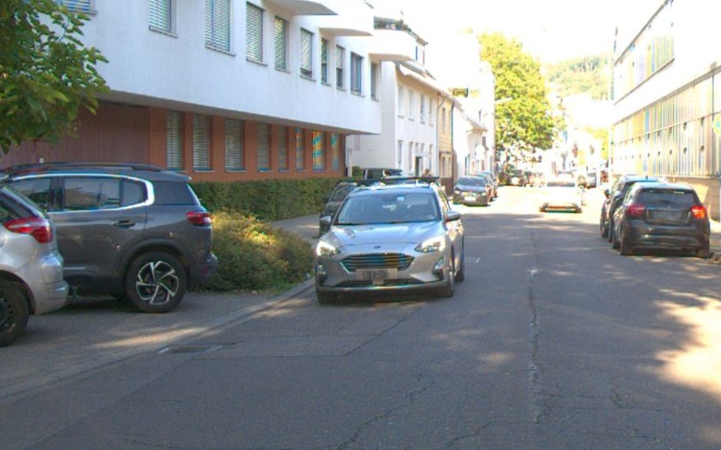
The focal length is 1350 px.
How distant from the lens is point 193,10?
3290 centimetres

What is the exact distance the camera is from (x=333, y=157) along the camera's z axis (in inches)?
2271

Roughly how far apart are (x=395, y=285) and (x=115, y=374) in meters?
6.16

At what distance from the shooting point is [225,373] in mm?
11633

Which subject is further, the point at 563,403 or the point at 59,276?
the point at 59,276

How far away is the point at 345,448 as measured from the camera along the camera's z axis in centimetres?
802

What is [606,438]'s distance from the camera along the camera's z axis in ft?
26.2

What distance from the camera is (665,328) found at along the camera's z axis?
13979 mm

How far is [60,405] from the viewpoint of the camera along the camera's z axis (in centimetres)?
1034

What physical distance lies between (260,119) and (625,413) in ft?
108

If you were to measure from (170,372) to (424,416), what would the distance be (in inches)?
145

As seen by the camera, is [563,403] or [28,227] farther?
[28,227]

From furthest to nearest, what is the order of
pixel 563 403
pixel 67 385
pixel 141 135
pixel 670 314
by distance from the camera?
1. pixel 141 135
2. pixel 670 314
3. pixel 67 385
4. pixel 563 403

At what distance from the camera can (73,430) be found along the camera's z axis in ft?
30.2

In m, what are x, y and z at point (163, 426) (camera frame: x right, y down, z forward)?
(-1.27, 1.25, 9.05)

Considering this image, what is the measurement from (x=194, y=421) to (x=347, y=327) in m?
5.77

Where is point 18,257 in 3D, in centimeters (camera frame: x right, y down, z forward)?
(-325, 29, 1342)

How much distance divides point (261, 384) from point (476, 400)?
212 centimetres

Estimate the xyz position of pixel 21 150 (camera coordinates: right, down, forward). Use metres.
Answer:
(-5.53, -1.19, 22.96)

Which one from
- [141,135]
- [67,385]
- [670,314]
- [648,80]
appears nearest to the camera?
[67,385]

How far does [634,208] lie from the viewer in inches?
1035

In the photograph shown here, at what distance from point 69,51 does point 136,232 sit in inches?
434

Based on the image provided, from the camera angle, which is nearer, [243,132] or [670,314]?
[670,314]
